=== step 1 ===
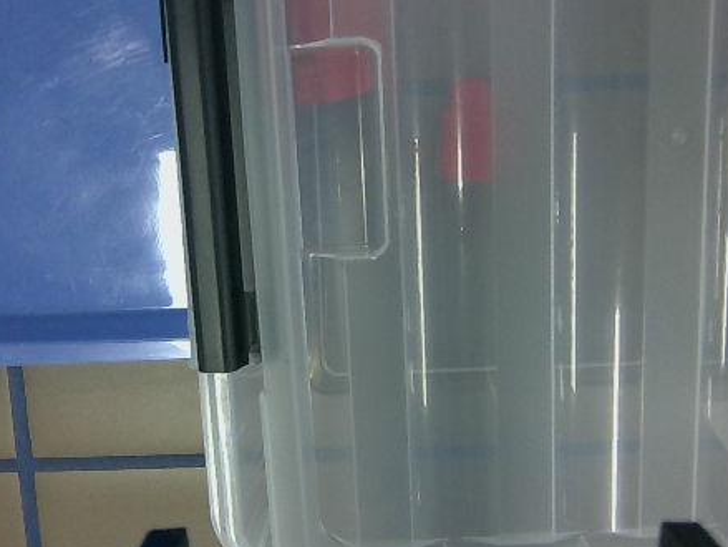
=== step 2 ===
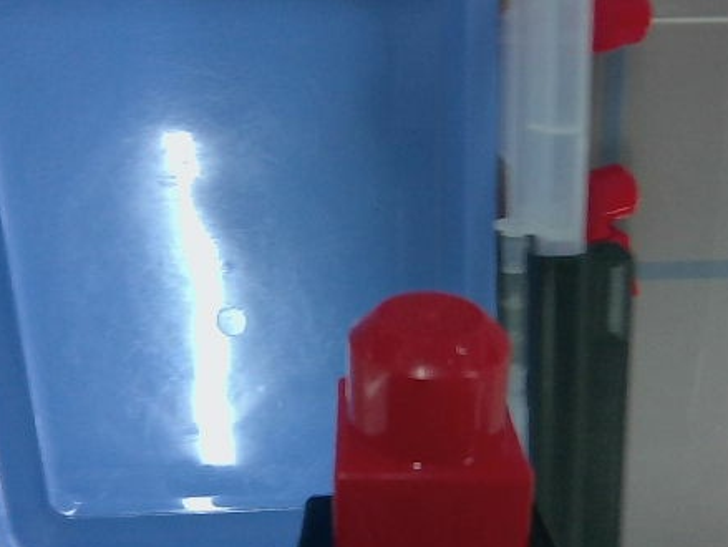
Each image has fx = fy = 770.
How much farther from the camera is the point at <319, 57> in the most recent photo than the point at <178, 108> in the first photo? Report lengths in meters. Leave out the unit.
0.077
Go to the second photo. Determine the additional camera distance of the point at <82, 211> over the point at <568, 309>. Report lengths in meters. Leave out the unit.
0.159
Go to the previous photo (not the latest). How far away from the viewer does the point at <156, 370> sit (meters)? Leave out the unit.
0.493
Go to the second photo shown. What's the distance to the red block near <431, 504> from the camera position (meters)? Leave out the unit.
0.122
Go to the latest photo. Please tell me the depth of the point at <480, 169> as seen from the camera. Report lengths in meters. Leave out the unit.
0.356
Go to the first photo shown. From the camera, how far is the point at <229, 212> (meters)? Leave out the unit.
0.297
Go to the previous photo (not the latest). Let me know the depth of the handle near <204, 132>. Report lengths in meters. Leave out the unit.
0.289
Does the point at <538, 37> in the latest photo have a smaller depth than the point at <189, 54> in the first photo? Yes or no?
yes
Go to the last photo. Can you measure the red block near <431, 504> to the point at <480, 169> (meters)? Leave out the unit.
0.253
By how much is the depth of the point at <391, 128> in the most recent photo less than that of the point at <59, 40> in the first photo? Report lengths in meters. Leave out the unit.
0.072
